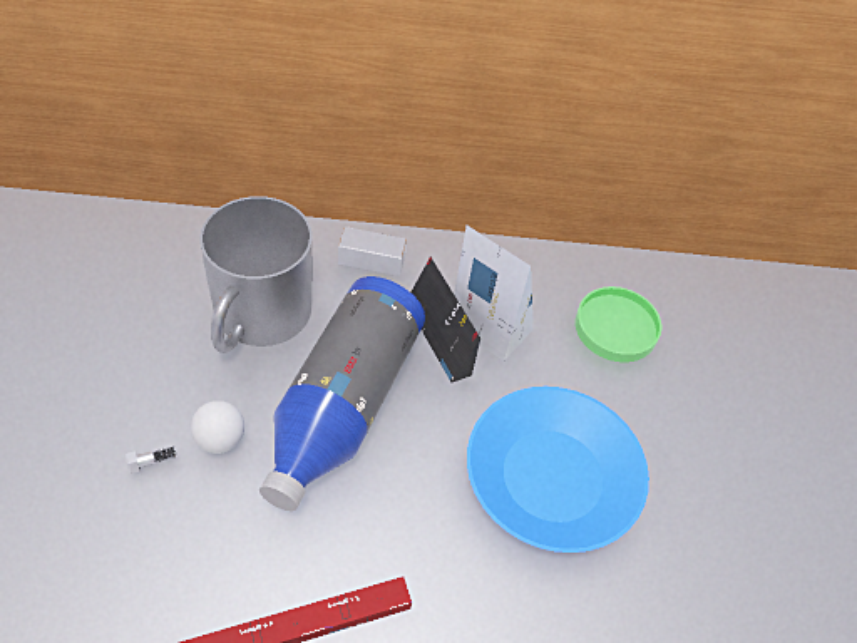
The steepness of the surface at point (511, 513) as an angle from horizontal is 32 deg.
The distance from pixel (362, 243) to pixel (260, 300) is 13 cm.
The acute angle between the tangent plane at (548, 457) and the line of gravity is 90 deg.
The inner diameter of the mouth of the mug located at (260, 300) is 8 cm.
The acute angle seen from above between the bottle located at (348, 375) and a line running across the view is 68 deg.
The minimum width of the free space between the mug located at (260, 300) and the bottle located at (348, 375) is 3 cm.
